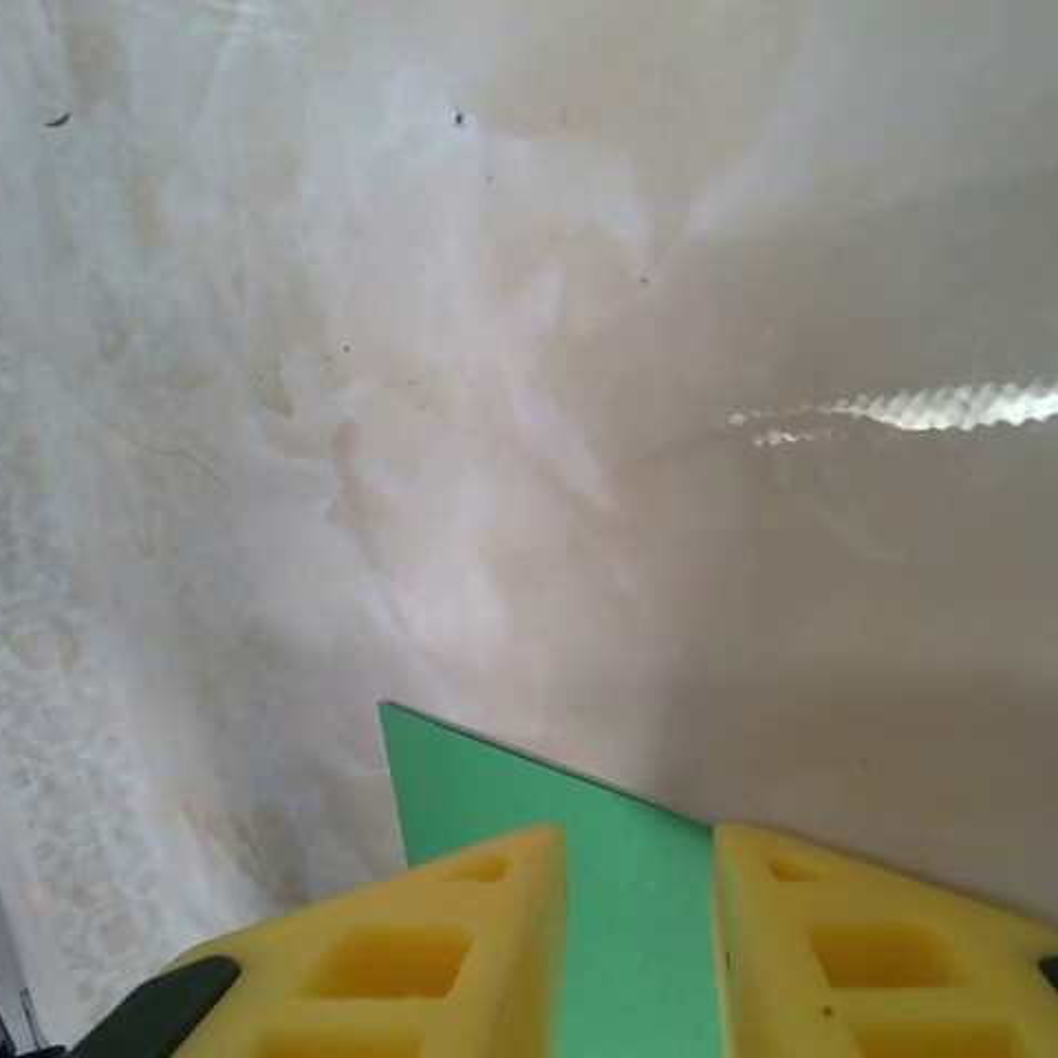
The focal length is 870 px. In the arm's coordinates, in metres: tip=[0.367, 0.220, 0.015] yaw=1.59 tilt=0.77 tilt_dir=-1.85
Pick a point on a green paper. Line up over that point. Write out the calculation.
Green paper: at (640, 990)
Spot straight below the gripper: (680, 841)
Offset right in the picture ≈ -0.009 m
Offset up in the picture ≈ -0.027 m
Picture right, in the arm's axes = (cos(yaw), sin(yaw)) = (cos(1.59), sin(1.59)) = (-0.019, 1.000)
Picture up, in the arm's axes = (-sin(yaw), cos(yaw)) = (-1.000, -0.019)
Move = offset right × picture right + offset up × picture up = -0.009 × (-0.019, 1.000) + (-0.027) × (-1.000, -0.019) = (0.027, -0.008) m
Target = tip + move = (0.367, 0.220) + (0.027, -0.008) = (0.394, 0.212) m
Distance to move = √(0.027² + (-0.008)²) = 0.028 m
Lined up to begin with (within 0.02 m)? 0.028 ≥ 0.02, so no
